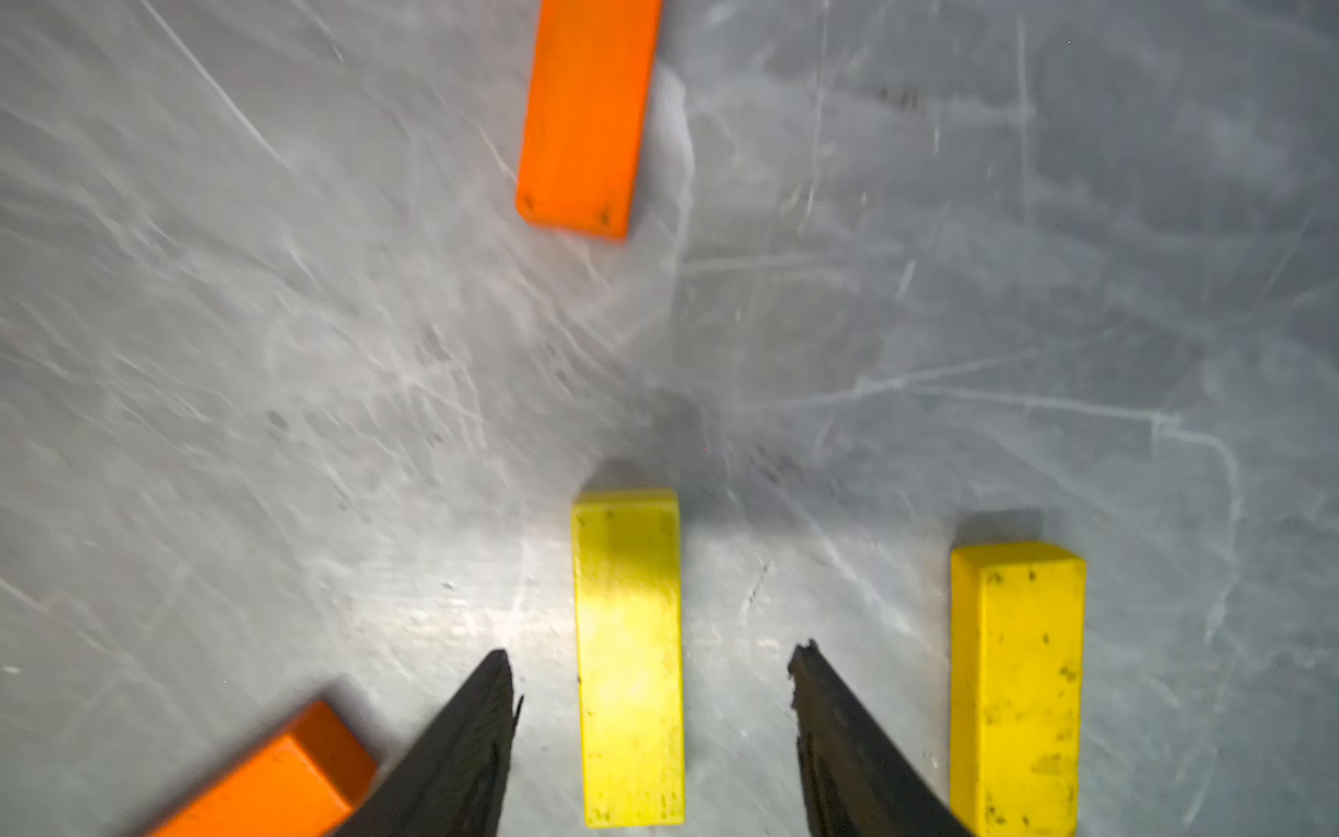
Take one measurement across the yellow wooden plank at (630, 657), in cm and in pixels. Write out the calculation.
True span ~ 2.9 cm
Edge pixels: (577, 660), (682, 656)
Span in pixels = sqrt((682 - 577)**2 + (660 - 656)**2) = 105 px
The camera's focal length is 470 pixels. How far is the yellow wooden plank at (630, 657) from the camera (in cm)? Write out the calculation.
Depth = focal length * true span / span in pixels = 470 * 2.9 / 105 = 13.0 cm
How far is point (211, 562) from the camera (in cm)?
14.1
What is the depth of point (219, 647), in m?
0.144
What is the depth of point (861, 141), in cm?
13.2
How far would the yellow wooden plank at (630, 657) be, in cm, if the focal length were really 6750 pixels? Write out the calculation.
Depth = focal length * true span / span in pixels = 6750 * 2.9 / 105 = 186.4 cm
